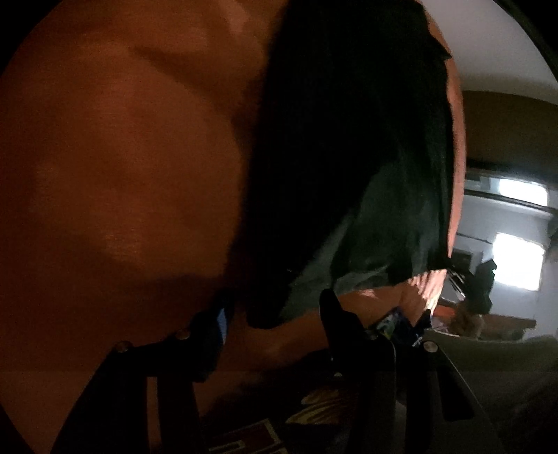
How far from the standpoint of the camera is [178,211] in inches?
3.64

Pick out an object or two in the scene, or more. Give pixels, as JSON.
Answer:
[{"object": "blanket", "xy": [122, 157]}, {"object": "bright window", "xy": [516, 262]}]

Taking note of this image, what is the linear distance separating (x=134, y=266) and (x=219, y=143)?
7.2 centimetres

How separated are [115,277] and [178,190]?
0.05 m

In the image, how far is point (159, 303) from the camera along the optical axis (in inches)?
3.80

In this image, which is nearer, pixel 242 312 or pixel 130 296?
pixel 130 296

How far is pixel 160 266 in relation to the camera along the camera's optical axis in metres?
0.09

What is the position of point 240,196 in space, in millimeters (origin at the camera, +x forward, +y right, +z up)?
(110, -19, 20)

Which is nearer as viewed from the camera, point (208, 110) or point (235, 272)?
point (208, 110)

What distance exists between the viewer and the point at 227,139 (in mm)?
97

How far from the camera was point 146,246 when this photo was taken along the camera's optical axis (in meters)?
0.09

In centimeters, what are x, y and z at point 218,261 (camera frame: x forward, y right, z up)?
(11.1, -3.1, -1.3)

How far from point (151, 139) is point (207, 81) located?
0.04m

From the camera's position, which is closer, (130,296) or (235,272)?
(130,296)

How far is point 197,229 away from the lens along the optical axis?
10.0 cm

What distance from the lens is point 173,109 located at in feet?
0.25

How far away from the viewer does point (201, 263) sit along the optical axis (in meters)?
0.11

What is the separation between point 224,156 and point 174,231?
4.3 centimetres
